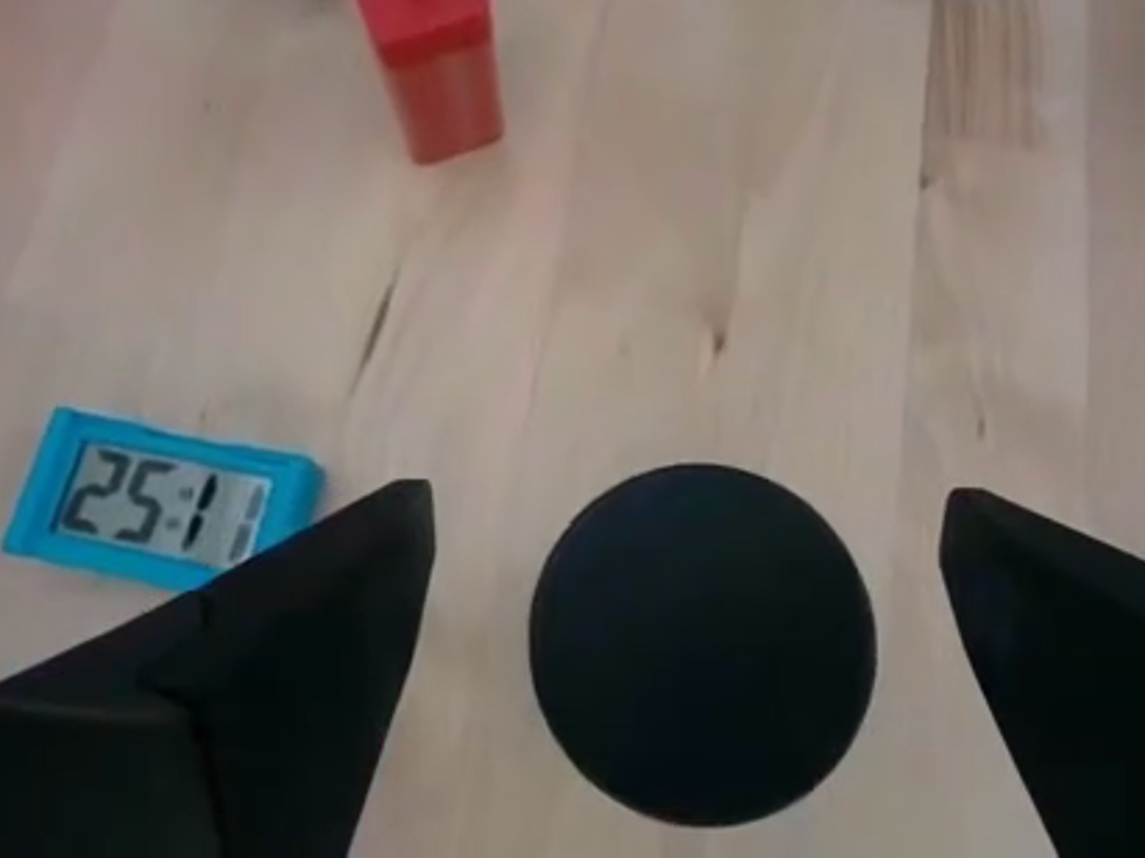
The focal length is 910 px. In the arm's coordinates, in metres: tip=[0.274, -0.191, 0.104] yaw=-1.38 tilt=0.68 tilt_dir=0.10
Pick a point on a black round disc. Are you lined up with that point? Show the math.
Black round disc: pixel (706, 644)
Going straight down, the gripper lands at: (672, 533)
Gap right in the image ≈ 0.004 m
Gap up in the image ≈ -0.014 m
Image right, in the arm's axes = (cos(yaw), sin(yaw)) = (cos(-1.38), sin(-1.38)) = (0.190, -0.982)
Image up, in the arm's axes = (-sin(yaw), cos(yaw)) = (0.982, 0.190)
Move = gap right × image right + gap up × image up = 0.004 × (0.190, -0.982) + (-0.014) × (0.982, 0.190) = (-0.013, -0.007) m
New position = tip + move = (0.274, -0.191) + (-0.013, -0.007) = (0.261, -0.198) m
Distance to move = √((-0.013)² + (-0.007)²) = 0.015 m
Lined up (within 0.02 m)? 0.015 < 0.02, so yes
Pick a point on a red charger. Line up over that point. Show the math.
Red charger: pixel (419, 9)
Going straight down, the gripper lands at: (672, 533)
Gap right in the image ≈ -0.045 m
Gap up in the image ≈ 0.121 m
Image right, in the arm's axes = (cos(yaw), sin(yaw)) = (cos(-1.38), sin(-1.38)) = (0.190, -0.982)
Image up, in the arm's axes = (-sin(yaw), cos(yaw)) = (0.982, 0.190)
Move = gap right × image right + gap up × image up = -0.045 × (0.190, -0.982) + 0.121 × (0.982, 0.190) = (0.110, 0.067) m
New position = tip + move = (0.274, -0.191) + (0.110, 0.067) = (0.384, -0.124) m
Distance to move = √(0.110² + 0.067²) = 0.129 m
Already lined up (within 0.02 m)? 0.129 ≥ 0.02, so no
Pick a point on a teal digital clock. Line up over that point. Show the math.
Teal digital clock: pixel (157, 497)
Going straight down, the gripper lands at: (672, 533)
Gap right in the image ≈ -0.106 m
Gap up in the image ≈ 0.021 m
Image right, in the arm's axes = (cos(yaw), sin(yaw)) = (cos(-1.38), sin(-1.38)) = (0.190, -0.982)
Image up, in the arm's axes = (-sin(yaw), cos(yaw)) = (0.982, 0.190)
Move = gap right × image right + gap up × image up = -0.106 × (0.190, -0.982) + 0.021 × (0.982, 0.190) = (0.000, 0.108) m
New position = tip + move = (0.274, -0.191) + (0.000, 0.108) = (0.274, -0.083) m
Distance to move = √(0.000² + 0.108²) = 0.108 m
Already lined up (within 0.02 m)? 0.108 ≥ 0.02, so no
